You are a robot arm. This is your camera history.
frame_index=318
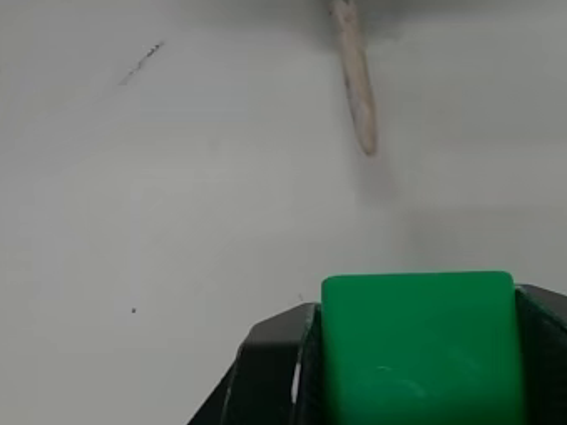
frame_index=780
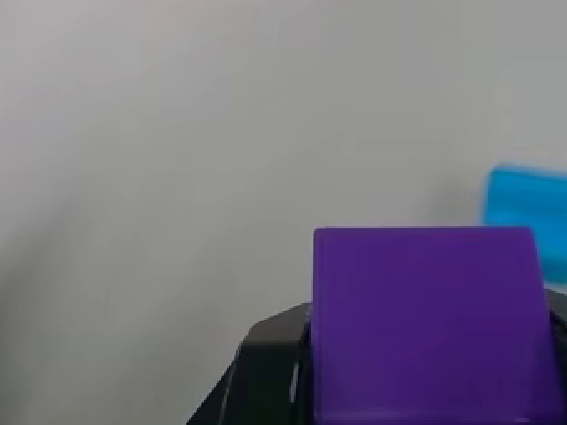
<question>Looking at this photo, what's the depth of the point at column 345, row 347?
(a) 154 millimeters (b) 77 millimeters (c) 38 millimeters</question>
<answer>(b)</answer>
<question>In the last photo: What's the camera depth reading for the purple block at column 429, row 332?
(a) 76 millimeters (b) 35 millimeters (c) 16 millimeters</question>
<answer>(a)</answer>
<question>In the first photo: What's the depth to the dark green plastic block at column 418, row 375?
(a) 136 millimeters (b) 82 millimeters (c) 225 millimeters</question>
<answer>(b)</answer>
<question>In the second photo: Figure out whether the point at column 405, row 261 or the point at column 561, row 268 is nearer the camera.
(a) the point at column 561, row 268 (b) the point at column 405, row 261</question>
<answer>(b)</answer>
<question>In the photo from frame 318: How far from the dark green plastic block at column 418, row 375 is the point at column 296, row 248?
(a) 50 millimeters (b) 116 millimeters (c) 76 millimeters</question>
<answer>(a)</answer>
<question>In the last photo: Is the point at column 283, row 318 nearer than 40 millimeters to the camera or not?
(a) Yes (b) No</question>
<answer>(b)</answer>
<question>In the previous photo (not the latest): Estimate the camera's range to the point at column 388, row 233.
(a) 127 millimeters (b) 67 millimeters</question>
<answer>(a)</answer>
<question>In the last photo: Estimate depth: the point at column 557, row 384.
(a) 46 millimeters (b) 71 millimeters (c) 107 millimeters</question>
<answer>(b)</answer>
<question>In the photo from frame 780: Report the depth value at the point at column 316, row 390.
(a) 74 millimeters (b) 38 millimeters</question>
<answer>(a)</answer>
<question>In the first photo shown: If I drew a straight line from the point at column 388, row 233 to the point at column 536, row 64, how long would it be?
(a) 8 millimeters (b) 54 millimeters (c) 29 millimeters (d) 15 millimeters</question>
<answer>(b)</answer>
